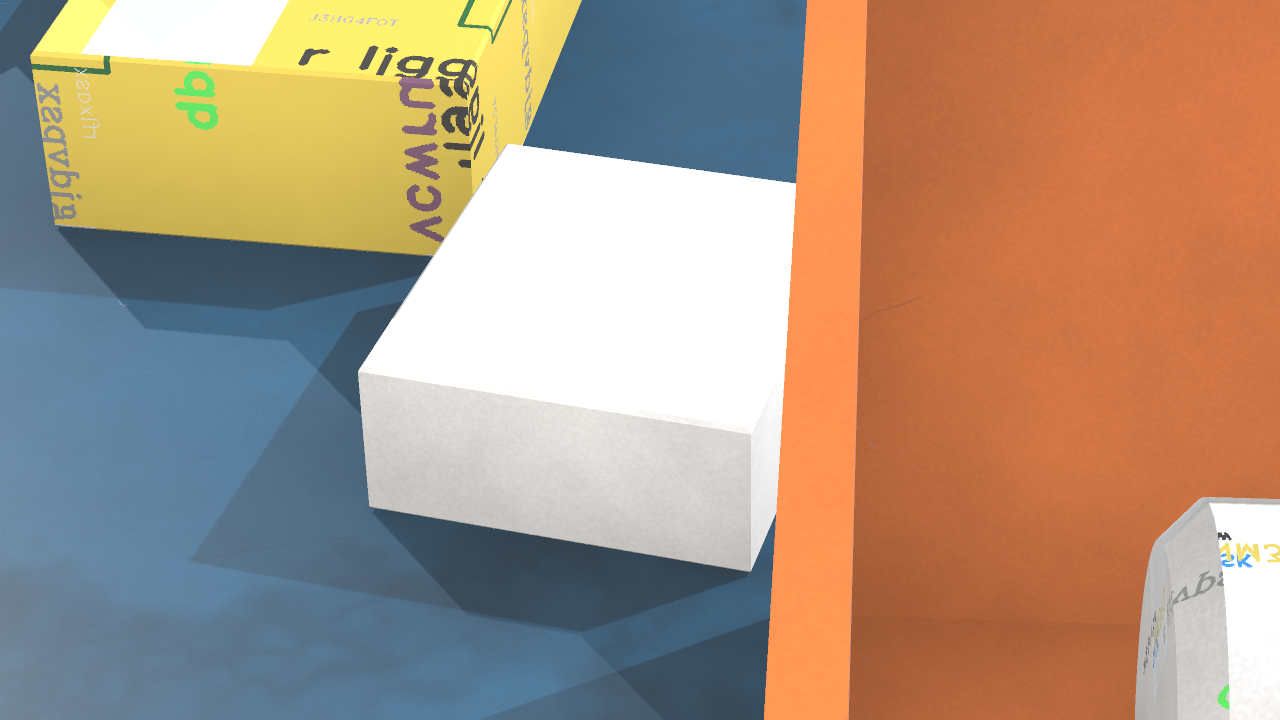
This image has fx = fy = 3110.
Any idea how far the box at column 593, row 360 is from point column 1238, row 543 in m?
=> 0.153
whats closer to the camera point column 664, row 422 or point column 1238, row 543
=> point column 1238, row 543
What's the z-distance of the box at column 593, row 360 from the camera in m?
=> 0.539
Please determine how far apart point column 817, row 7 and point column 626, row 602 are. (Unit: m)
=> 0.201
Along the viewing direction, how far away is point column 817, row 7 in m?
=> 0.351
Point column 1125, row 689 is how far from the camera in m?
=> 0.508
Estimate the distance between the camera and point column 298, row 15. (Unit: m)
=> 0.624
